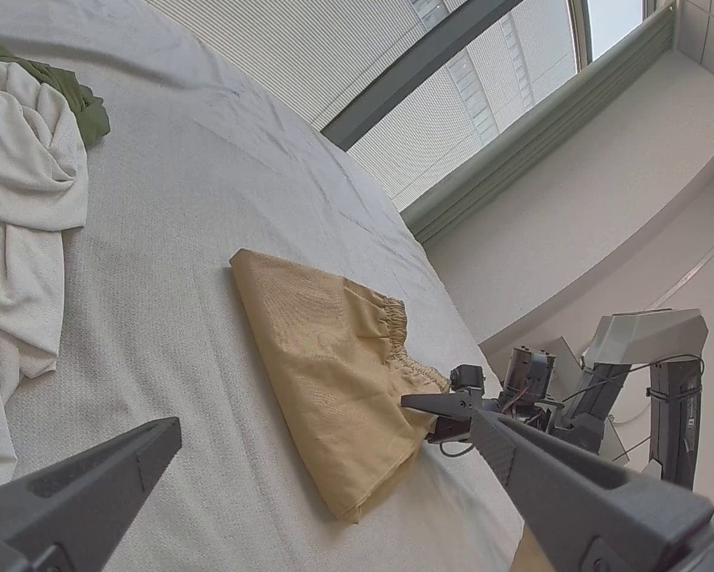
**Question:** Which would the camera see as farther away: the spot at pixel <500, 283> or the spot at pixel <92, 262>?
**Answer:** The spot at pixel <500, 283>.

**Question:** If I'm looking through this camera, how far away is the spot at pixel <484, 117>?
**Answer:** Roughly 5.2 ft.

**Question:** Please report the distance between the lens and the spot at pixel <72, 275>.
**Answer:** Roughly 0.5 ft.

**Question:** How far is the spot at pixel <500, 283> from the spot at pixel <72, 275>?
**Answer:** Roughly 7.0 ft.

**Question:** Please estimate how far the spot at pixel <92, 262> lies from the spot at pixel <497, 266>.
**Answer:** Roughly 7.0 ft.

